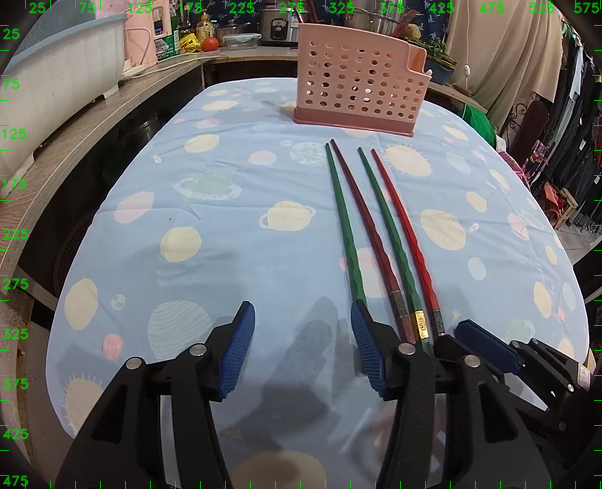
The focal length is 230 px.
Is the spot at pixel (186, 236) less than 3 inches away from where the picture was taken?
no

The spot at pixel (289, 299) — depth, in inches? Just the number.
5.7

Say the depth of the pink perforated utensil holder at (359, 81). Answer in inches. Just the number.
9.3

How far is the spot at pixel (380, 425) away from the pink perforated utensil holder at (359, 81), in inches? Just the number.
13.6

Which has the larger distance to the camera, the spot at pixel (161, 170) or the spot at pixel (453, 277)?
spot at pixel (161, 170)

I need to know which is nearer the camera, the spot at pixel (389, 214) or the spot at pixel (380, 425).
spot at pixel (380, 425)

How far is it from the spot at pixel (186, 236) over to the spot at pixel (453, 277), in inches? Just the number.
8.6

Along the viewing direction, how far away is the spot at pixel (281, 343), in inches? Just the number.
5.0

